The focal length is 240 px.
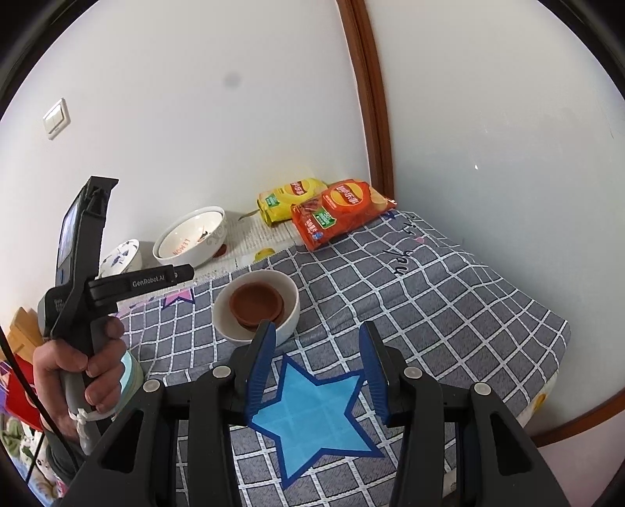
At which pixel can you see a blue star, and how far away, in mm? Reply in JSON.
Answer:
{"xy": [313, 413], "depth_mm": 241}

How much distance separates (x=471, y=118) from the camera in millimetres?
314

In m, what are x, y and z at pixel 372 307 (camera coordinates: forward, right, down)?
(0.328, 0.078, 0.058)

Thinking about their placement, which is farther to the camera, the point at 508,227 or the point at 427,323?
the point at 508,227

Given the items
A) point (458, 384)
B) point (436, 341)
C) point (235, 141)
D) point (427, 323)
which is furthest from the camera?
point (235, 141)

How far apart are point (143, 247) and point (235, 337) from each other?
501 millimetres

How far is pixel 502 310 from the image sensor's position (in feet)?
0.881

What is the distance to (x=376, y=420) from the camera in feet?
0.717

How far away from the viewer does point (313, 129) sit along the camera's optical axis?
1.847 ft

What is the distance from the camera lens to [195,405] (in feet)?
0.191

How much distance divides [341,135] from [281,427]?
26.38 inches

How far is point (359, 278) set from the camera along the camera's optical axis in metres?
0.375

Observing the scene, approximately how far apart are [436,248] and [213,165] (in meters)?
0.537

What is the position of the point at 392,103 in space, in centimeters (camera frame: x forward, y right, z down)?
(49.3, 19.2, -41.5)

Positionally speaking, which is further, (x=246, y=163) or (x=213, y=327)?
(x=246, y=163)

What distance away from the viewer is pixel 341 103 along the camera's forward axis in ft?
1.773

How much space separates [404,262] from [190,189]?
1.744 feet

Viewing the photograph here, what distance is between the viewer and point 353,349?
11.55 inches

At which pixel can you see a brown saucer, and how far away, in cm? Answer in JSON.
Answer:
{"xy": [256, 302], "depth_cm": 32.8}
